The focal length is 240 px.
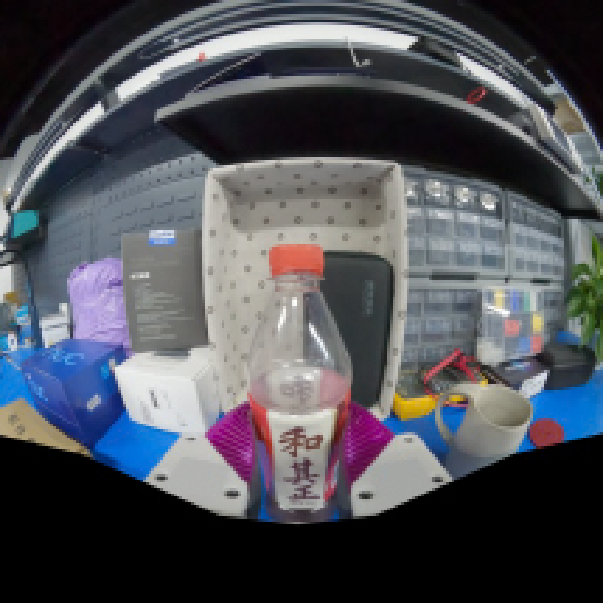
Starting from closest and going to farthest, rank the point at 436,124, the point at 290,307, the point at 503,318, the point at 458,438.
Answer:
the point at 290,307, the point at 458,438, the point at 436,124, the point at 503,318

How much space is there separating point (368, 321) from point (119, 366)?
1.144 ft

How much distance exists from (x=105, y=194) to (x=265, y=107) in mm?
649

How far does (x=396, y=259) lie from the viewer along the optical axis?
276 millimetres

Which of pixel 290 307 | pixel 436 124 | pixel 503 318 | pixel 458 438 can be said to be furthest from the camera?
pixel 503 318

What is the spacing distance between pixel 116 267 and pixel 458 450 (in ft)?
1.789

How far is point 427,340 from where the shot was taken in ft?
1.241

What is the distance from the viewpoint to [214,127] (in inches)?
11.44

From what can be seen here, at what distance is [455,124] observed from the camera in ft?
0.763

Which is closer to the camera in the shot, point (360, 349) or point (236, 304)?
point (360, 349)

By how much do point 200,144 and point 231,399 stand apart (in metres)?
0.425

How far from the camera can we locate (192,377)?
0.263m

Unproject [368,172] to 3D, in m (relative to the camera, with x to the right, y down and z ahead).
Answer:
(0.087, -0.166, 0.275)

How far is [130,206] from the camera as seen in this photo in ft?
1.741

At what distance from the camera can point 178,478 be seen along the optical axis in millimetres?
59

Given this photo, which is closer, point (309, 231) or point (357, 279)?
point (357, 279)

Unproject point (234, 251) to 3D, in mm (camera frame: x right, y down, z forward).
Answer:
(-100, -75, 351)

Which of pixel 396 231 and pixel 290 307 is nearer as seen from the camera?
pixel 290 307

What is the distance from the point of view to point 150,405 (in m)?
0.268

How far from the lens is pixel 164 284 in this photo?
0.334 meters

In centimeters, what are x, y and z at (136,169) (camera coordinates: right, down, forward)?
(-48.2, -38.6, 50.9)

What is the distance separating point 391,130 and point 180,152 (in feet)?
1.667

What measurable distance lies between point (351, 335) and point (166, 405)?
0.258 metres
